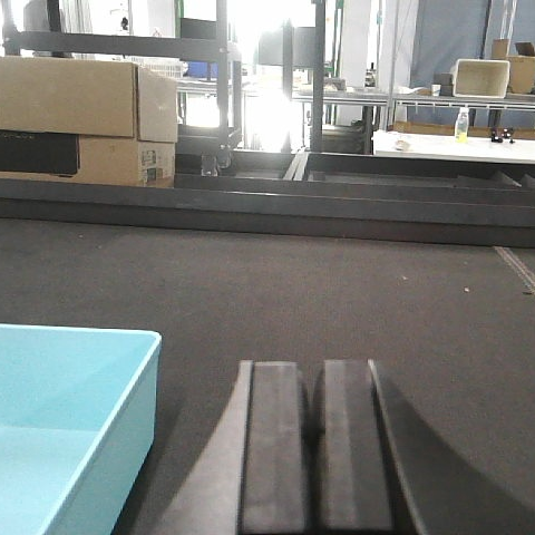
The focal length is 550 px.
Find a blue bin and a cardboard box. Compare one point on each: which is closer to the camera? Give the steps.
Blue bin: at (54, 404), depth ≈ 50.0 cm
Cardboard box: at (29, 116), depth ≈ 99.2 cm
Comparison: 50.0 < 99.2
Answer: blue bin
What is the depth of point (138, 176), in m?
1.05
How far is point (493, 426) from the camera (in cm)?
52.4
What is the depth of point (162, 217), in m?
1.03
